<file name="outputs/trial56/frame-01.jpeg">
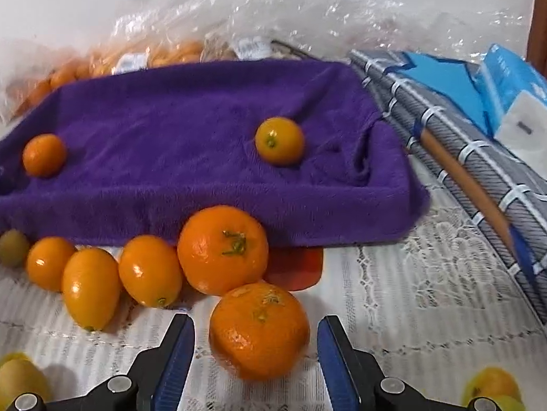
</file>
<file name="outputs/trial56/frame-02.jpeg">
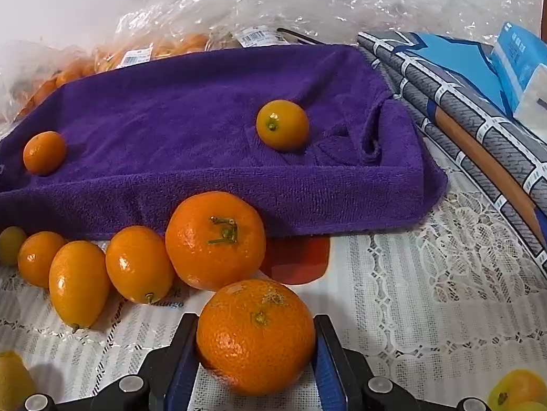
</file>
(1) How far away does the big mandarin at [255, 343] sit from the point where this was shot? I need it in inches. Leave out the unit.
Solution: 3.8
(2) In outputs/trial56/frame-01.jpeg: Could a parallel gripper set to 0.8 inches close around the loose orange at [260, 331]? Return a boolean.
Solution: false
